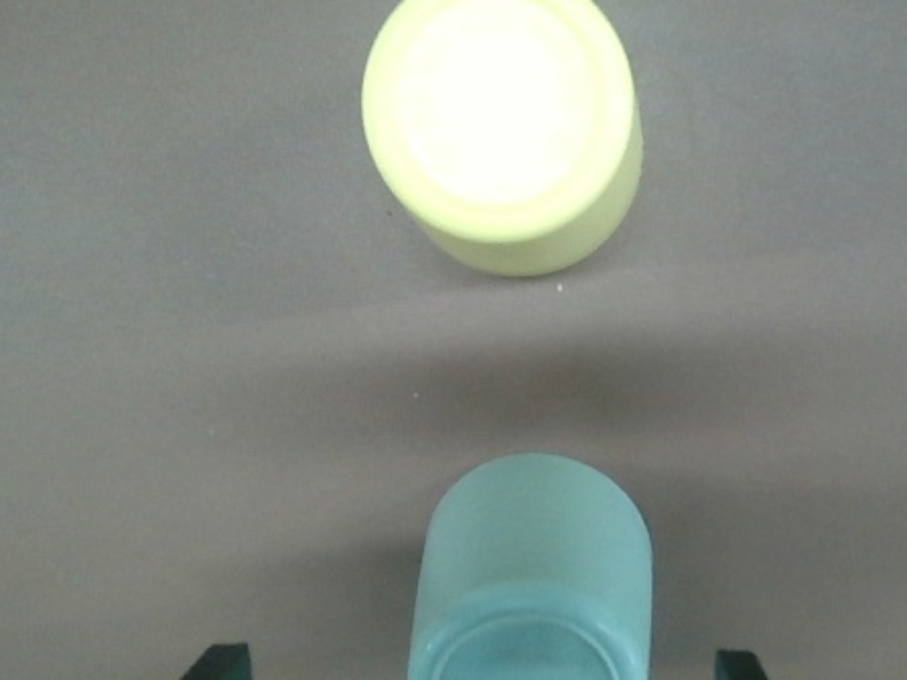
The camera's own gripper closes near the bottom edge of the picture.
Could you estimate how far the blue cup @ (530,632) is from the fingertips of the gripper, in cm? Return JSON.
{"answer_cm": 1.7}
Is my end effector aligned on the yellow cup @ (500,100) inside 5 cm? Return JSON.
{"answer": false}
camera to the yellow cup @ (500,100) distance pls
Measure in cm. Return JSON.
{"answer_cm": 15.9}
